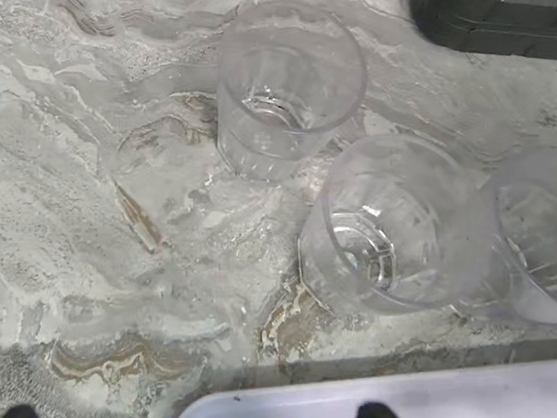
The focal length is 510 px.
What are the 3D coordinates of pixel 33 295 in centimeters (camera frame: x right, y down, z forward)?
(-14.6, 4.7, 28.8)

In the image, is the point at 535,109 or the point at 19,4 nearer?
the point at 19,4

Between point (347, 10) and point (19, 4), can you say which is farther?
point (347, 10)

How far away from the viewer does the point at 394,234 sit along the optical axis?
34.9 cm

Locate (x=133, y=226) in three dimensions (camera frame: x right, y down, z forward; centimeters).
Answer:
(-9.4, 1.0, 31.6)

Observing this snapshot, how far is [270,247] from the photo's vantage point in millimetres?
334

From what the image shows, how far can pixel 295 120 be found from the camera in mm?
364

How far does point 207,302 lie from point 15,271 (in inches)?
4.61

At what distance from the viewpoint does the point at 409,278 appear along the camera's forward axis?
33.7 cm

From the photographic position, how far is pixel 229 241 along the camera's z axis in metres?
0.329

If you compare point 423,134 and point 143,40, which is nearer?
point 143,40

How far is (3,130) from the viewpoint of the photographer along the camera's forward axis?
1.036ft

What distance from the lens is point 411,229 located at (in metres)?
0.349

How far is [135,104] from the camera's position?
0.346 m

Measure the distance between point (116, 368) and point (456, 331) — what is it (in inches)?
8.17

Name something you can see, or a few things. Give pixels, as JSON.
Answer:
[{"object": "tray stand clear glasses", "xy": [288, 87]}]

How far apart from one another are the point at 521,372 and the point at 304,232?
0.480ft

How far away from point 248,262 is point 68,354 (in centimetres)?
11.8
